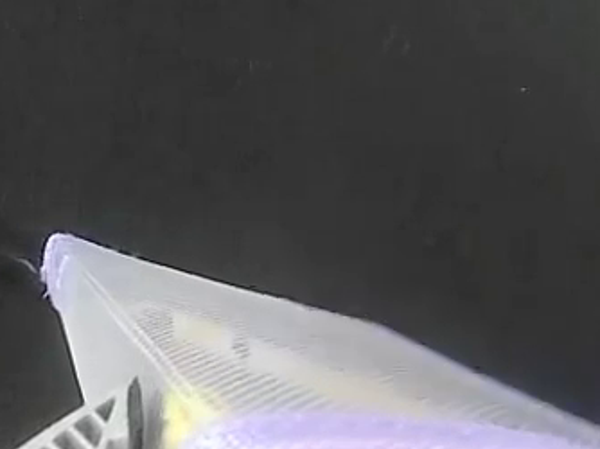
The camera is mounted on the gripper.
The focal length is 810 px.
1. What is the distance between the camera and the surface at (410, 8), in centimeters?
41 centimeters or so.
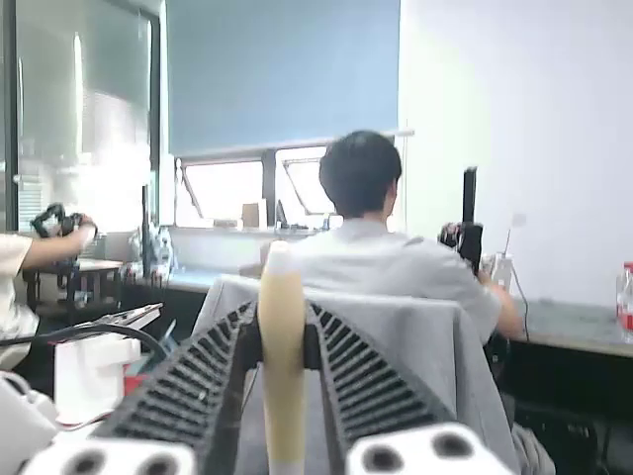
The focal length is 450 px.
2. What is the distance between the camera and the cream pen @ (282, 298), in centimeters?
12 centimeters or so.
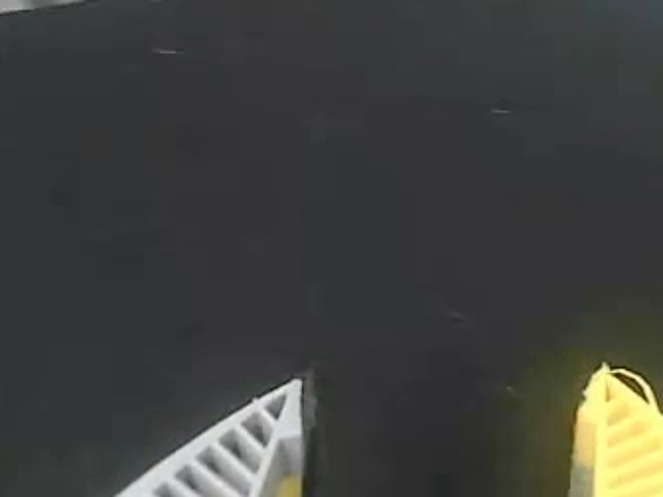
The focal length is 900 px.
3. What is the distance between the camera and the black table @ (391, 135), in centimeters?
33 centimeters or so.
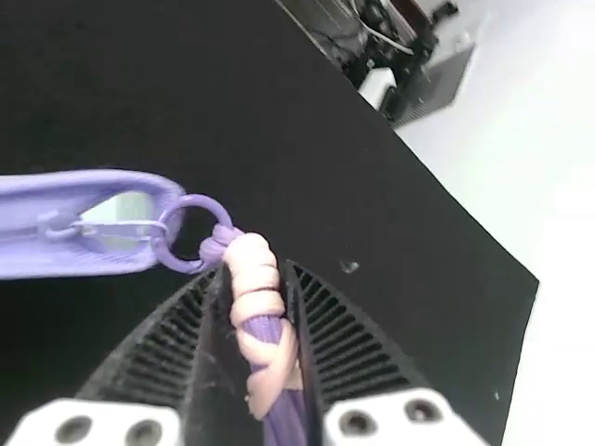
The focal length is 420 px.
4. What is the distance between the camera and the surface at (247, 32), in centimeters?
40 centimeters or so.
